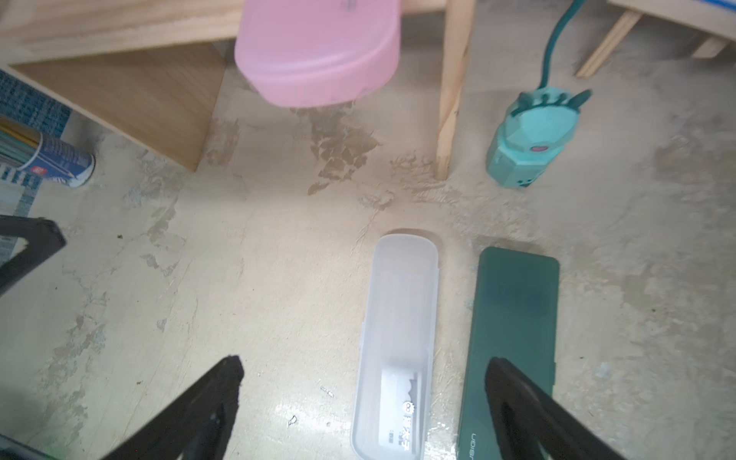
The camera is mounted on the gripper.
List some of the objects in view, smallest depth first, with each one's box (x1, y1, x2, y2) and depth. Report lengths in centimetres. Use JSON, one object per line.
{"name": "pink plastic container", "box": [235, 0, 401, 107], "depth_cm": 10.7}
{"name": "teal animal figurine", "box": [486, 0, 592, 188], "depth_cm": 22.1}
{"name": "dark green box", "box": [458, 247, 559, 460], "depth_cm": 25.2}
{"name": "white card", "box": [378, 367, 420, 453], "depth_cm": 26.7}
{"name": "clear plastic tray", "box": [351, 234, 439, 460], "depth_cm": 27.6}

